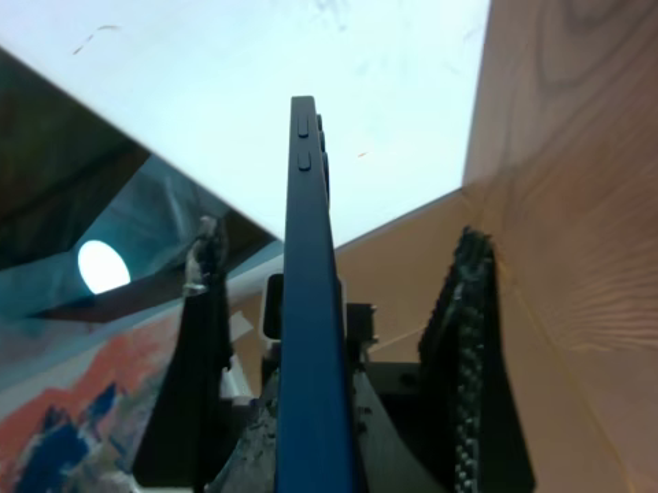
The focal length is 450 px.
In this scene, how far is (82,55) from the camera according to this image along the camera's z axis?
0.316m

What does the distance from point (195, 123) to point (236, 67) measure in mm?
83

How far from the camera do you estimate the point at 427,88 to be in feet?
1.724

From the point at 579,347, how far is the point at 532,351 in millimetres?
174

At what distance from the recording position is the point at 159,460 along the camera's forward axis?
120 mm

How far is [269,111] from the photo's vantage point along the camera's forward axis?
0.455 m

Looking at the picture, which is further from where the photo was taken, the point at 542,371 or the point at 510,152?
the point at 542,371

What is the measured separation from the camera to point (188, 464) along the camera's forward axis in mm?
120

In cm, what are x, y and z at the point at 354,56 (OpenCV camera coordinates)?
(2.4, -18.0, 42.2)

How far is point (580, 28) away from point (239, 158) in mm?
348

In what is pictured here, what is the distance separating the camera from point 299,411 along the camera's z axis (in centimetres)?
6.5

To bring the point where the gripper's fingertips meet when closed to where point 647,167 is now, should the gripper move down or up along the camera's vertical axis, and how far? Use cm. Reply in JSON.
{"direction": "up", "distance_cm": 9.0}

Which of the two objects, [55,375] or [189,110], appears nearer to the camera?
[189,110]

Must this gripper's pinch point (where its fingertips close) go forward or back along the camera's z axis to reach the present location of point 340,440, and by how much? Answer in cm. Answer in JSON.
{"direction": "back", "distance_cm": 3.3}

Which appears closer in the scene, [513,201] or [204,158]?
[204,158]

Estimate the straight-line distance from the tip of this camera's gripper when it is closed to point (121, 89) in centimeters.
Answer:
35.6

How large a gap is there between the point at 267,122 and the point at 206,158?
0.082m

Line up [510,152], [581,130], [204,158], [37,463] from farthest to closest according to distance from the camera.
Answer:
[37,463] → [510,152] → [204,158] → [581,130]

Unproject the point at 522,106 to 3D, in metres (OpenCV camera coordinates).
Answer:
(0.199, -0.145, 0.466)

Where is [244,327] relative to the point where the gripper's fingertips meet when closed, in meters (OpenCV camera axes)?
(-0.186, 0.150, 0.904)

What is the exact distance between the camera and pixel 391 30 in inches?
16.05

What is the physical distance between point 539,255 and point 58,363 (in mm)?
1100

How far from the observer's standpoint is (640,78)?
0.290 meters

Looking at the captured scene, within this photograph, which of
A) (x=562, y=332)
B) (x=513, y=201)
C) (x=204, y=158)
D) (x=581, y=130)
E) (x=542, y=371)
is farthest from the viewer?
(x=542, y=371)

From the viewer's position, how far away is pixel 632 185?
1.159 ft

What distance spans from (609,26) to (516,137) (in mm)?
235

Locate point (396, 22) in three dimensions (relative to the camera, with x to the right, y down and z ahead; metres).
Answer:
(0.061, -0.202, 0.401)
